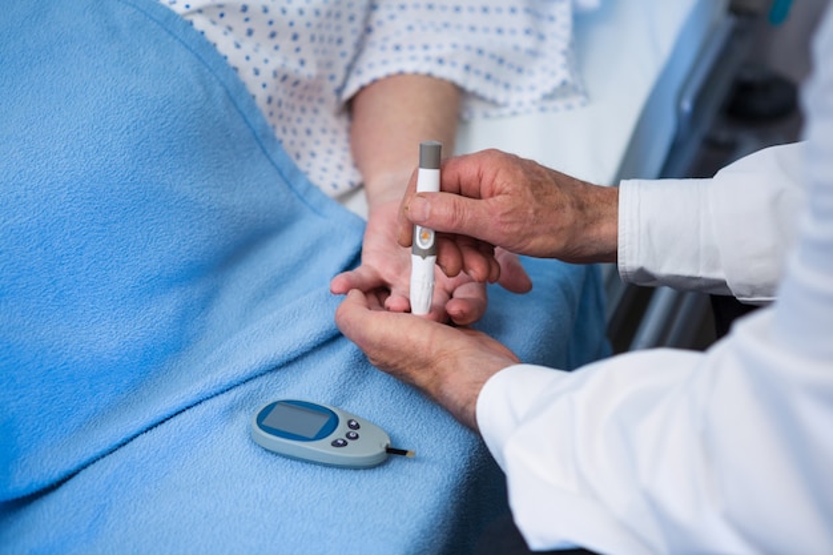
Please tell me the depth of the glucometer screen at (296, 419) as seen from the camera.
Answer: approx. 33.8 inches
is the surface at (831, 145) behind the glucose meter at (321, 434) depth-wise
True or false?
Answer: false
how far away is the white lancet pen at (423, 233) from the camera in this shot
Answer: approx. 36.0 inches
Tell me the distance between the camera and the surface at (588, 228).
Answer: approx. 38.1 inches
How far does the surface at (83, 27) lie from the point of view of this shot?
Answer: approx. 37.9 inches
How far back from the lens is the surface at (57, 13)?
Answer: approx. 37.9 inches
